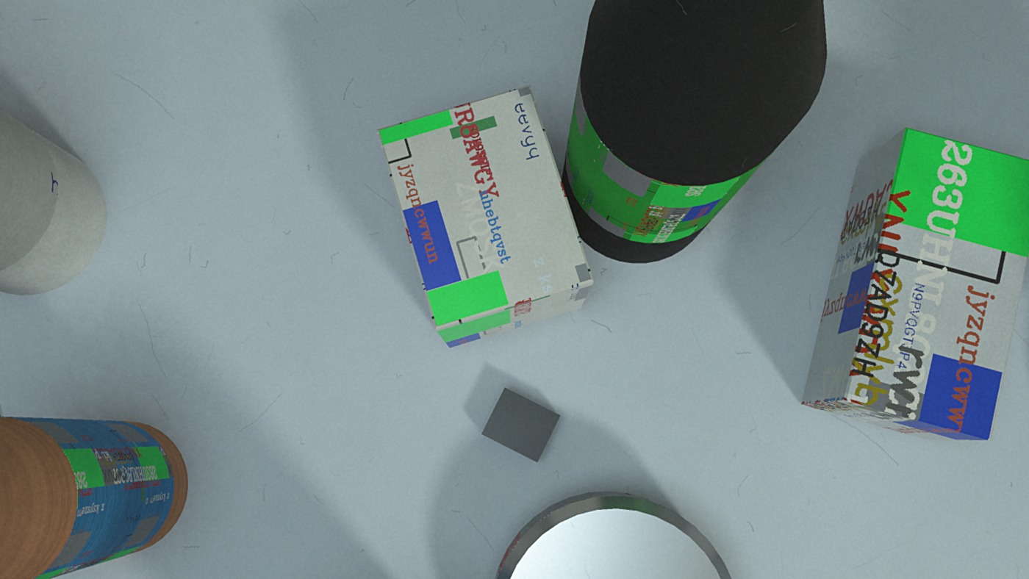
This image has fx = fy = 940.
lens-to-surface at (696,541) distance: 31.6 cm
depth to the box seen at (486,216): 30.2 cm
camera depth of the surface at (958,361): 31.0 cm
